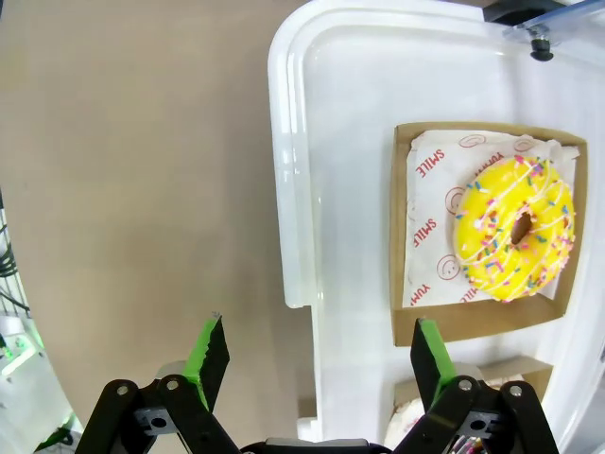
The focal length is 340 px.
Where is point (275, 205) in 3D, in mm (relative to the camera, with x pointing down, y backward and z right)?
(-18, -212, -17)

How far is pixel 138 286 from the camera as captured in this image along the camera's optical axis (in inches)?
8.99

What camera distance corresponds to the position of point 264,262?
0.730 feet

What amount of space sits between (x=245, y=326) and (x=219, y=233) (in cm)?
7.0

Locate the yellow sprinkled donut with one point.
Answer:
(515, 228)

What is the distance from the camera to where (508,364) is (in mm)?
232

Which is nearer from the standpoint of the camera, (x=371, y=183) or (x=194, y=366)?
(x=194, y=366)

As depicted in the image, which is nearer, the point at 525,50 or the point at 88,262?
the point at 525,50

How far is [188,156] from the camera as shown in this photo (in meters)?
0.204

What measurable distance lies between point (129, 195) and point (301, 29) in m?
0.151

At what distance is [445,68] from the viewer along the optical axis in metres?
0.181

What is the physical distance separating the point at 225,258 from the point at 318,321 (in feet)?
0.238

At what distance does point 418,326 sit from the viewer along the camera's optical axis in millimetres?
130

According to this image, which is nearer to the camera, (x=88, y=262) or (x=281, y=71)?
(x=281, y=71)

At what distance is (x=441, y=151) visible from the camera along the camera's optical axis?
19.8 centimetres

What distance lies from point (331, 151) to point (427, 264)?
0.097 m

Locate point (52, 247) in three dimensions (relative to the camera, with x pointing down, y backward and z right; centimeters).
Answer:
(1.0, -22.1, -19.8)

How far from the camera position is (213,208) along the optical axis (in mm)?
213
